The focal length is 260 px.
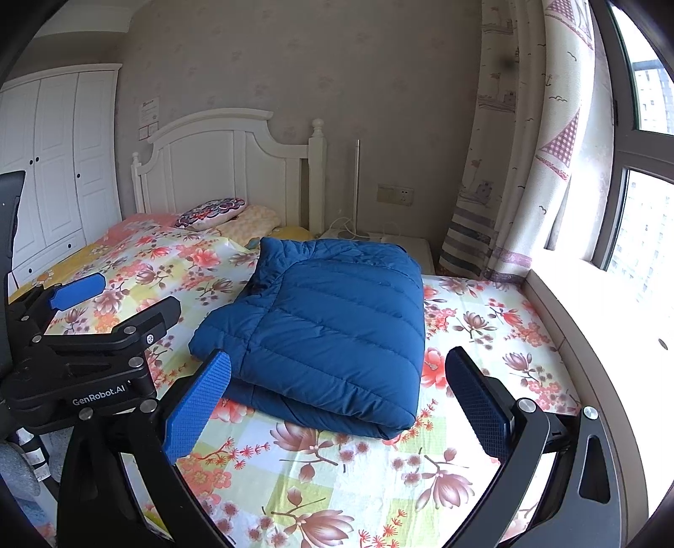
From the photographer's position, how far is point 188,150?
47.62 inches

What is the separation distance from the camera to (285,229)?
1.211 metres

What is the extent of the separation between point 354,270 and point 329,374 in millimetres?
161

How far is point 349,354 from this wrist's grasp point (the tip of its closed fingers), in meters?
0.106

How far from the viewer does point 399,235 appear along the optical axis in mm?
1200

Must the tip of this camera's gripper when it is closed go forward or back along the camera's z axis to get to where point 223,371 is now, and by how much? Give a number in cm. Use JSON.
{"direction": "back", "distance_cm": 2.9}

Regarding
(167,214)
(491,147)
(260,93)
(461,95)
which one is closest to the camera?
(491,147)

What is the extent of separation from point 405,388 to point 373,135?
1111mm

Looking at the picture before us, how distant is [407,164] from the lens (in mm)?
1066

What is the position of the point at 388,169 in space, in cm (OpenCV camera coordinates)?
(22.6, -49.4, 109.7)

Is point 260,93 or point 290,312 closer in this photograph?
point 290,312

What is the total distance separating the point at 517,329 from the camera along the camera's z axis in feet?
1.295

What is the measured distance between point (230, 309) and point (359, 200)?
1034 mm

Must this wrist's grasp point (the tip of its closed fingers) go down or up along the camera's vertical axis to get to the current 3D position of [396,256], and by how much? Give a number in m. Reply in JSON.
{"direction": "up", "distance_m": 0.072}

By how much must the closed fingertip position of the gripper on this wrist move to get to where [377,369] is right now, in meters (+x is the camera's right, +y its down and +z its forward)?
(0.033, 0.046, 0.092)

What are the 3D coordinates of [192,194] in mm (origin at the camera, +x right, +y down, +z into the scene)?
(-892, -505, 1338)

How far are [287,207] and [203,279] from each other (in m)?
0.813

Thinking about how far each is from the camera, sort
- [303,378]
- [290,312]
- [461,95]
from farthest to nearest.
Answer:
[461,95] → [290,312] → [303,378]

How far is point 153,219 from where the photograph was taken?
127.8 cm

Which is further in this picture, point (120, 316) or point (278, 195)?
point (278, 195)

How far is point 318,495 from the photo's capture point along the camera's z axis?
0.592ft

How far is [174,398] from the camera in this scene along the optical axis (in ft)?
0.221

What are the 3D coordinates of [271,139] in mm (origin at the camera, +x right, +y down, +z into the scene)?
(-330, -673, 1110)

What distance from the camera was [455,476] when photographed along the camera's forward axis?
0.188 meters

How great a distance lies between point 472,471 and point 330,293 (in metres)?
0.262

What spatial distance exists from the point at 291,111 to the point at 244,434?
128.4 cm

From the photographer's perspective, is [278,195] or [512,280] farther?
[278,195]
